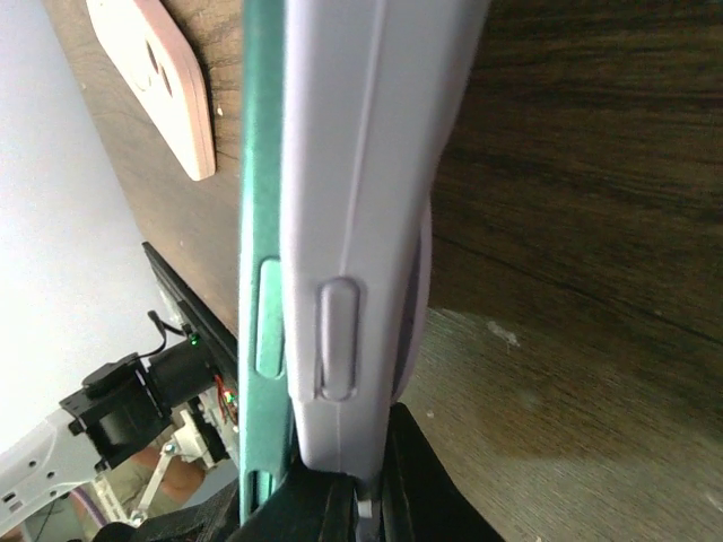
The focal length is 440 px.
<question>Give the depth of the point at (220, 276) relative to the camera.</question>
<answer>33.2 cm</answer>
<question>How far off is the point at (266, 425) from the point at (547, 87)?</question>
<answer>7.0 cm</answer>
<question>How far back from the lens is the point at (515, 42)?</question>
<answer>7.5 cm</answer>
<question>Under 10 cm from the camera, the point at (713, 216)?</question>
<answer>yes</answer>
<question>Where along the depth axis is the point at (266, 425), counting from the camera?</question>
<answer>6.1 cm</answer>
